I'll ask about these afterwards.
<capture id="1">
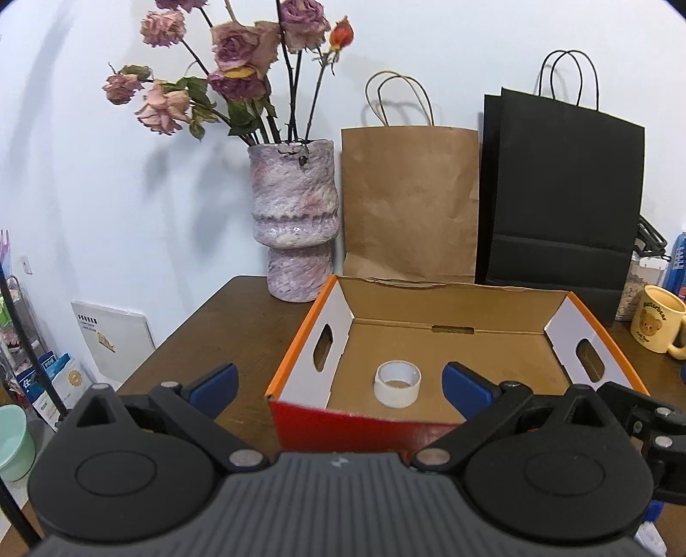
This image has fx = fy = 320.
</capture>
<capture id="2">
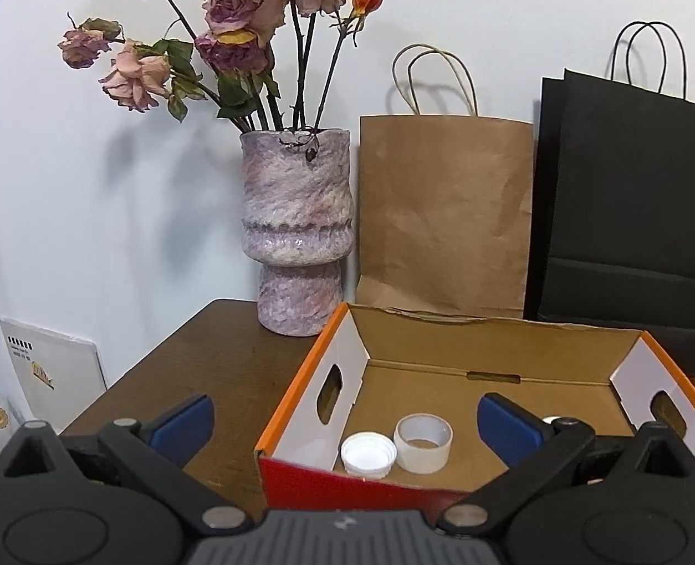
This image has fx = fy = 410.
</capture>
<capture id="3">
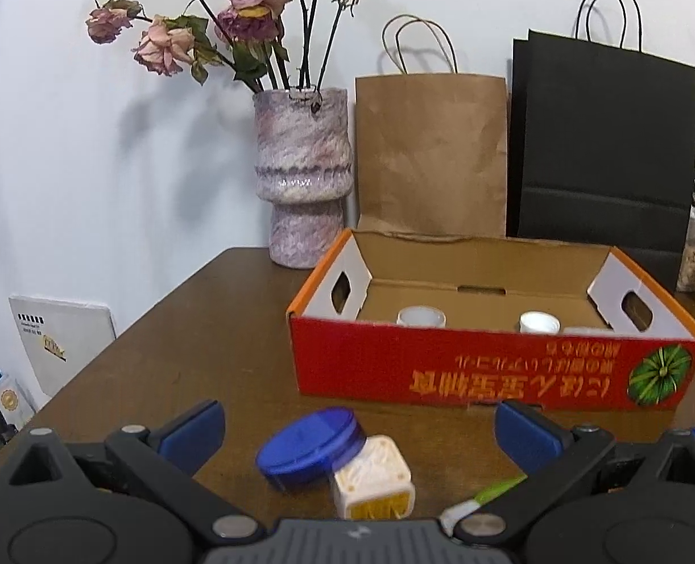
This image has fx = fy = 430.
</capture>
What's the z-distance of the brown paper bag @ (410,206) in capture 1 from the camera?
The camera is 44.1 cm from the brown paper bag @ (410,206) in capture 1.
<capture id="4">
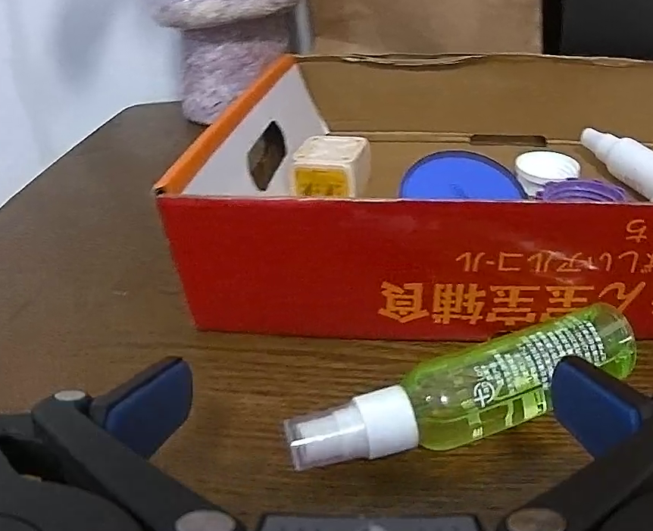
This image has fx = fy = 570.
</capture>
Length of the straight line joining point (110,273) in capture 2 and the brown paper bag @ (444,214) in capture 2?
Somewhere around 59.5 cm.
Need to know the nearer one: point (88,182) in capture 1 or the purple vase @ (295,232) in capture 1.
the purple vase @ (295,232) in capture 1
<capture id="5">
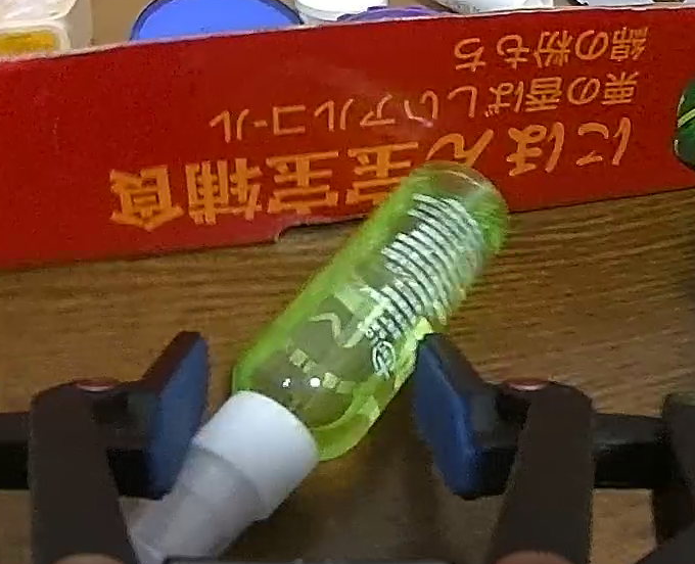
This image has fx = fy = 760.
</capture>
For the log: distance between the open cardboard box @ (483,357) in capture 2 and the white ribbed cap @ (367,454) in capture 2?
About 18.0 cm.
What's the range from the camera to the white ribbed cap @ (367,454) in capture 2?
The white ribbed cap @ (367,454) in capture 2 sits about 28.6 cm away.
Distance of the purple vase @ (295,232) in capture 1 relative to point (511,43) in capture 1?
It comes to 46.7 cm.
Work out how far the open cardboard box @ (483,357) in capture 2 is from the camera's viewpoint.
I'd say 40.6 cm.
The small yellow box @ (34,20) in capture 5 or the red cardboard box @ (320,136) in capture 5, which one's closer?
The red cardboard box is closer.
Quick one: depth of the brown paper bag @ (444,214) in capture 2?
It's 45.3 cm away.
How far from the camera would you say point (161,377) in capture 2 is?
I'd say 39.9 cm.
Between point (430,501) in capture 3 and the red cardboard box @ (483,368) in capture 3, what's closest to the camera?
That would be point (430,501) in capture 3.
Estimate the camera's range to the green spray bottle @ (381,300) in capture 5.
15.5 cm, roughly.
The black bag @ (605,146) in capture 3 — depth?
Maybe 43.6 cm.
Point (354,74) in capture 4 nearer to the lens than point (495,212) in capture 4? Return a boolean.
False
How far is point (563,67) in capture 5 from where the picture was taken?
Approximately 19.6 cm.
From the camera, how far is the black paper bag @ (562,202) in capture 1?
It's 34.7 cm away.
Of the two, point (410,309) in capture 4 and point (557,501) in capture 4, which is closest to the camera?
Point (557,501) in capture 4.
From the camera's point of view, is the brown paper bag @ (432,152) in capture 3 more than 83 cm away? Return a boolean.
False
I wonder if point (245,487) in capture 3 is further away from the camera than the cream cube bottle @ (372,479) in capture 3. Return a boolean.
True
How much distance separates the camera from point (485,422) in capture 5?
Depth: 10.4 cm.
